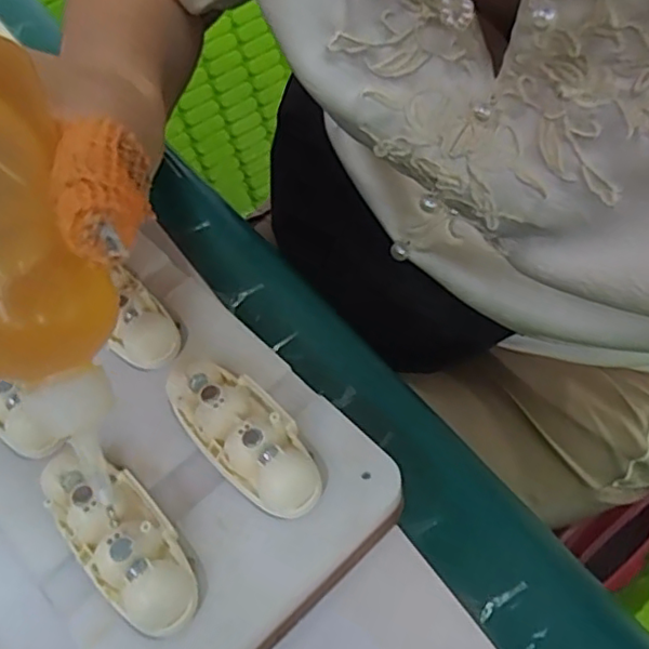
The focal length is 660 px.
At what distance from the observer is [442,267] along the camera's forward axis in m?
0.331

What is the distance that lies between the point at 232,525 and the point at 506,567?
0.273 ft

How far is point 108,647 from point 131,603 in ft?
0.052

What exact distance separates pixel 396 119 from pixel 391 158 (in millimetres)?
19

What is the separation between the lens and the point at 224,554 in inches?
7.41

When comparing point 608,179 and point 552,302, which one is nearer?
point 608,179

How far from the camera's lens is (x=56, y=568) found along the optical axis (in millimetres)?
196

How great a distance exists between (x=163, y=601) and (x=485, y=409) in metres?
0.253

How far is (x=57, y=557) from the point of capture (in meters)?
0.197

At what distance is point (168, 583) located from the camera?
17.7cm

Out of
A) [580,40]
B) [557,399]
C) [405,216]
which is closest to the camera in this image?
[580,40]

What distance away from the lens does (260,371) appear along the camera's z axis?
0.223m

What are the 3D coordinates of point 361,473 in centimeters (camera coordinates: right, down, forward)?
(1.1, 4.5, 19.9)

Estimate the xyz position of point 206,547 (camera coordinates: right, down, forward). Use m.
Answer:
(-0.034, 0.064, 0.190)

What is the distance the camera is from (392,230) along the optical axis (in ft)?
1.120

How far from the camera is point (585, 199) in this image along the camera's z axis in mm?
249

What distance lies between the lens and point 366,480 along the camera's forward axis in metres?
0.197

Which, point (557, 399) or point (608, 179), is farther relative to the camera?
point (557, 399)

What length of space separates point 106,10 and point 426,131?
0.154 metres

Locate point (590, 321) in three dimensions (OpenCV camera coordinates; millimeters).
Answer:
(117, -1, 290)

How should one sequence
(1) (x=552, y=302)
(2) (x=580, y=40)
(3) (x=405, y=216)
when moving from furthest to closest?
1. (3) (x=405, y=216)
2. (1) (x=552, y=302)
3. (2) (x=580, y=40)

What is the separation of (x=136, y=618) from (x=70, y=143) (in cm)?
12.1

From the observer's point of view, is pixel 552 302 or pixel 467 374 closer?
pixel 552 302
